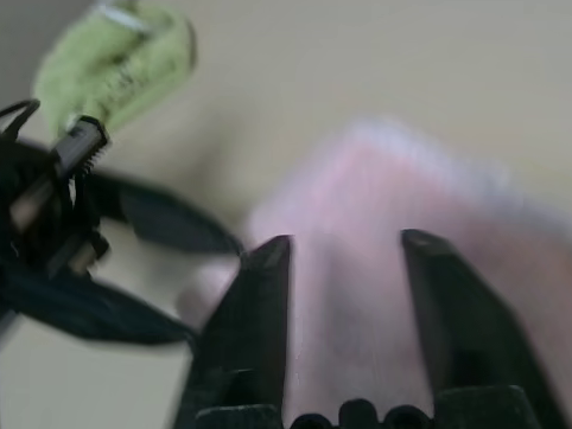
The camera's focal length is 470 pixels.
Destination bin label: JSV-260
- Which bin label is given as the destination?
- JSV-260
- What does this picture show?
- A blurry close view shows black gripper fingers over a pink cloth on a pale surface, with another dark gripper at the left and a green cloth in the upper left.
- Tell me how far it is between the pink cloth near (484, 250) and point (247, 385).
- approximately 11.5 cm
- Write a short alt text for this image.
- Two dark robot grippers near a pink cloth, with a green cloth behind.
